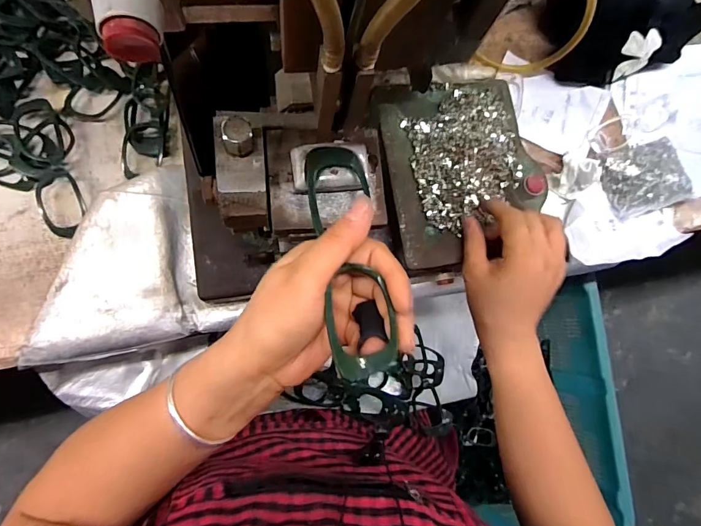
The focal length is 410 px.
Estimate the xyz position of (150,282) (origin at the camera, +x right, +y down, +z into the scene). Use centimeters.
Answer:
(-21.5, 2.1, 44.2)

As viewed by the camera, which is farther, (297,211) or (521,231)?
(521,231)

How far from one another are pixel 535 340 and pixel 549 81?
1.338ft

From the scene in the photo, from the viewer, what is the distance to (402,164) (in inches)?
17.17

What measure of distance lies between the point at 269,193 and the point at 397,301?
0.12 metres

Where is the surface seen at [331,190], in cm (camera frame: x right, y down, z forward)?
(-1.3, -4.9, 27.9)

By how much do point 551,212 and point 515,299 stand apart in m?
0.27

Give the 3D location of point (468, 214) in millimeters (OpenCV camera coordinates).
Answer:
(123, -51, 428)

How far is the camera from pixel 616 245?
546mm

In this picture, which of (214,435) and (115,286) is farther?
(115,286)

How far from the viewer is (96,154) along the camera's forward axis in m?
0.48

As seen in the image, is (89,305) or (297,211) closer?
(297,211)

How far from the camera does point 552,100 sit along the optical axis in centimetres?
60.1

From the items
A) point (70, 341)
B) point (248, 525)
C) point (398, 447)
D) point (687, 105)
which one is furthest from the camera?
point (687, 105)

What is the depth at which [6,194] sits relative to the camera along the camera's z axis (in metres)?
0.46

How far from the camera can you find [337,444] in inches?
15.38

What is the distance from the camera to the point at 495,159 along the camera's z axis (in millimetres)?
449

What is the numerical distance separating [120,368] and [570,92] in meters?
0.75

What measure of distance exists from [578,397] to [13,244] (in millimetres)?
1442

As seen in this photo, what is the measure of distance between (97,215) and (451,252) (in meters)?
0.38

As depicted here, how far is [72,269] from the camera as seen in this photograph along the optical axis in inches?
16.92

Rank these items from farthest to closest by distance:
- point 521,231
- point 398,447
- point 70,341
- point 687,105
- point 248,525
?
point 687,105, point 398,447, point 70,341, point 521,231, point 248,525

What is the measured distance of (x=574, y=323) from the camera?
130.0 centimetres
